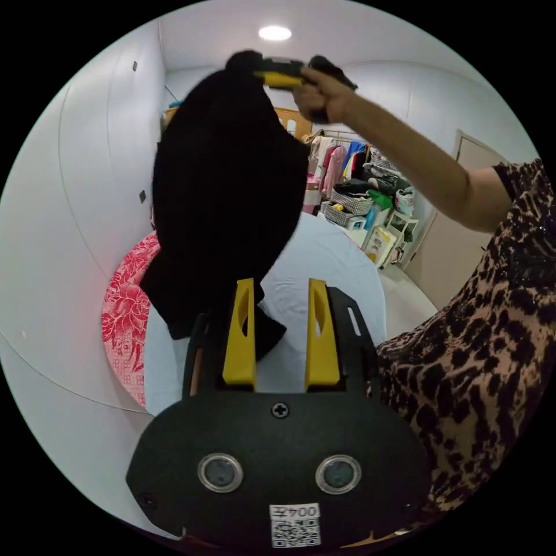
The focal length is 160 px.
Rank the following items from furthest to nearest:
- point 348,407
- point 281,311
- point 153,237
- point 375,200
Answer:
point 375,200 > point 153,237 > point 281,311 > point 348,407

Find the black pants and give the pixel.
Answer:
(226,191)

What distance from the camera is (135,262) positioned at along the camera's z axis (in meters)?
0.67

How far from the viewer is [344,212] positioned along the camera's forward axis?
1.74 meters

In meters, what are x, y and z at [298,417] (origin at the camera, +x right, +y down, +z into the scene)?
(0.006, 0.044, 0.043)

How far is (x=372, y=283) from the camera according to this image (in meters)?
0.70

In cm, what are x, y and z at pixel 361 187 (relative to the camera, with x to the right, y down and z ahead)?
(92.3, -109.5, 157.2)

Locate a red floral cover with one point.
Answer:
(124, 301)

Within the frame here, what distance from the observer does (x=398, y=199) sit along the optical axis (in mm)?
1535

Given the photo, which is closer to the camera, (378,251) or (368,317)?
(368,317)

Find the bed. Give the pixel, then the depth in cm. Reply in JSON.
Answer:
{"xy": [330, 260], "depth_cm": 76.9}

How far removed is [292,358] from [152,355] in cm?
44.8

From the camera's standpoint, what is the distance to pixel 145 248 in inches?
29.45

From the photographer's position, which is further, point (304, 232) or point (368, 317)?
point (304, 232)

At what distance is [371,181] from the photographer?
1.63 metres

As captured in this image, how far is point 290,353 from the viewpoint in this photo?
0.46 metres

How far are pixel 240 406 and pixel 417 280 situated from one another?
9.155 feet

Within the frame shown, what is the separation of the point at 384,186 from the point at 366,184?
24.7cm

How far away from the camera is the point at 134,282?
579 mm

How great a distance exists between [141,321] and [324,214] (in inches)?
79.78
